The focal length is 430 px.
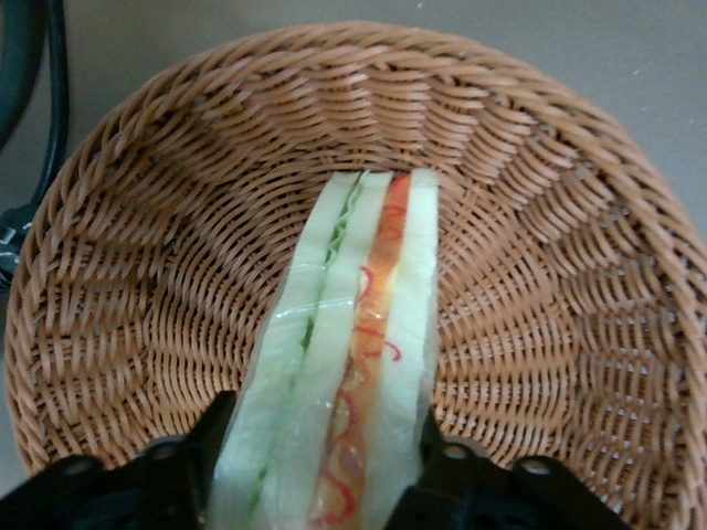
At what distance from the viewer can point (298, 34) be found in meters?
0.15

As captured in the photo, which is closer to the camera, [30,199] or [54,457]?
[54,457]

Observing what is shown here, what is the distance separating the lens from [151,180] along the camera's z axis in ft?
0.62

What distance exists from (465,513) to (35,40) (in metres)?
0.28

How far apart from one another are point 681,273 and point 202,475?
6.47 inches

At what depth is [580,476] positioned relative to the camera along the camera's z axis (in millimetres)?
193

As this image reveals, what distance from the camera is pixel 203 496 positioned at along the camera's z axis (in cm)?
10.8

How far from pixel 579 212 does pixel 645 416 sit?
86 millimetres

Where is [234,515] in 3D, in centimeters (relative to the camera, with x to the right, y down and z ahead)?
(-3.0, 6.1, 10.6)

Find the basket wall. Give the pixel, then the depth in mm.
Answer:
(145, 253), 210 mm

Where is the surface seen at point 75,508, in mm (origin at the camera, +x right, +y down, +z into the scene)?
(-65, 55, 99)

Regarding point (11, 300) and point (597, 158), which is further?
point (11, 300)

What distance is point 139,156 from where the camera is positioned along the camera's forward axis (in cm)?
17.6

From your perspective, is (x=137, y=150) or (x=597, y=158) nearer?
(x=597, y=158)

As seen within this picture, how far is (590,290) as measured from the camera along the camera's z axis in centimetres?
18.3

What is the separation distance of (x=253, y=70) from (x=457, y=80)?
0.244 feet

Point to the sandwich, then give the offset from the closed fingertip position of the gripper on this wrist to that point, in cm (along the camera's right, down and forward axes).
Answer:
(354,366), offset (1.1, -2.5, -3.9)

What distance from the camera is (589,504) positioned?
9.2cm

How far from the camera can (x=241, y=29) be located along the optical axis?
0.21 meters
